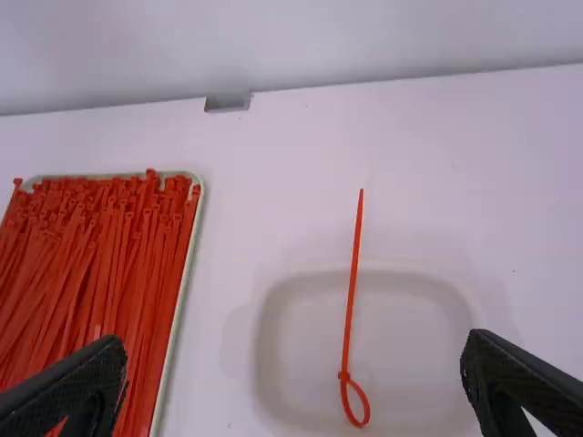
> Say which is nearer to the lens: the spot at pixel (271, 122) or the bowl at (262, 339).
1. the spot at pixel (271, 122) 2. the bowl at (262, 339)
2
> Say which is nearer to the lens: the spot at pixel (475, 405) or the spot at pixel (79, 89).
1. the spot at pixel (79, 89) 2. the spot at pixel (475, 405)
2
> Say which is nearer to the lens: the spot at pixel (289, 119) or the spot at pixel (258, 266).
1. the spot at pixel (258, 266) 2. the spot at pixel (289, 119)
1
